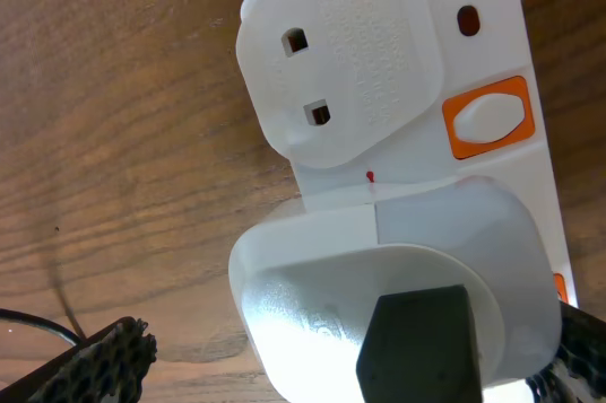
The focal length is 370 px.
Determine the 3D coordinates of the white plug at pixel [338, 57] in the camera frame, defined as x right, y down, z forward, and express them in metres. (0.006, -0.036, 0.090)
What would the coordinates of the orange switch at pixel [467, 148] be in the camera's reference frame (x right, y down, z forward), in metres? (0.038, -0.013, 0.091)
